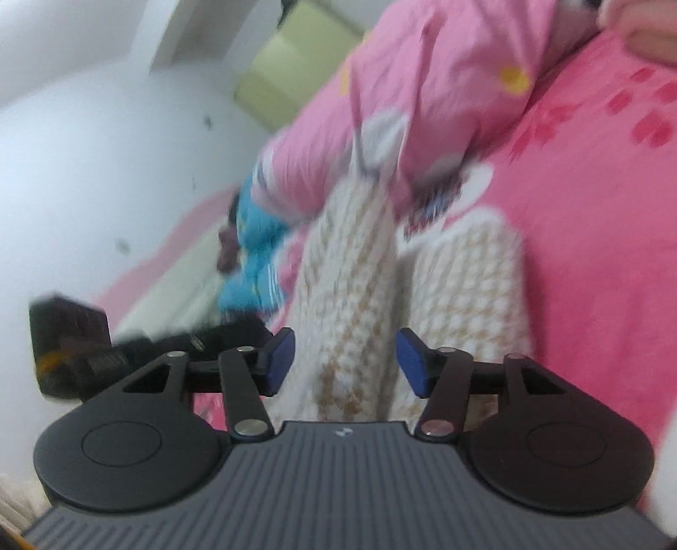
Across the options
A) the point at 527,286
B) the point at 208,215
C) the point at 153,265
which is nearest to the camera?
the point at 527,286

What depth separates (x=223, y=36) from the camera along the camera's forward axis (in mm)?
2346

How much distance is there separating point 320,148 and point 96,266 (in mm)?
1349

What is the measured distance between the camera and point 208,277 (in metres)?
1.497

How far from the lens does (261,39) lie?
230.8cm

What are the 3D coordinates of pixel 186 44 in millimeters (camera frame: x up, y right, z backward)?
(2144, -1555, -2282)

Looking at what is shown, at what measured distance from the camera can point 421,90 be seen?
1.400 feet

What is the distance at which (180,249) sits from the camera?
1.495 metres

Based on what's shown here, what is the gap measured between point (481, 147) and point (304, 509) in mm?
525

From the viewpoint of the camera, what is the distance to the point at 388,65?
467 millimetres

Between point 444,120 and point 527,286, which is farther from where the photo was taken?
point 444,120

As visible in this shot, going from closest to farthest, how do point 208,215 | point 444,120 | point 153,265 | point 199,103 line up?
point 444,120 → point 153,265 → point 208,215 → point 199,103

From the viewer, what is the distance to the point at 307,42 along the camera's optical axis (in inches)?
74.45

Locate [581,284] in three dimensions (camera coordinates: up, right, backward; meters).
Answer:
(-0.015, 0.147, -0.154)

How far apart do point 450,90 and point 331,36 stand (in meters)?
1.980

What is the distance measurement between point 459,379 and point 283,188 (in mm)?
630

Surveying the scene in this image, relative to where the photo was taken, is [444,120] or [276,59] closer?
[444,120]

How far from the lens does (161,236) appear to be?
1.496 meters

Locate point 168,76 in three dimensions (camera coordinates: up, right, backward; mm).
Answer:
(1529, -1454, -1986)

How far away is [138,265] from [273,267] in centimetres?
93.4

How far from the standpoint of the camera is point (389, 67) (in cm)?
46.5

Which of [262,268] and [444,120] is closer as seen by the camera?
[444,120]

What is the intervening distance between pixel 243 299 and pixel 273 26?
8.303 ft
